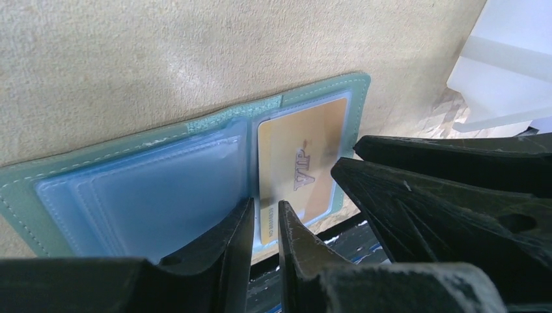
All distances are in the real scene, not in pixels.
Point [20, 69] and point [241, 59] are 2.5in apart.
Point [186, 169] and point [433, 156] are 4.5in apart.
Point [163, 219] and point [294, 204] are 3.1in apart.
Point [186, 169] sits 4.4in from the camera.
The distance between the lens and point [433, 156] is 5.3in.
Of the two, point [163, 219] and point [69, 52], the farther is point [163, 219].
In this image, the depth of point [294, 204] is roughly 6.7in.
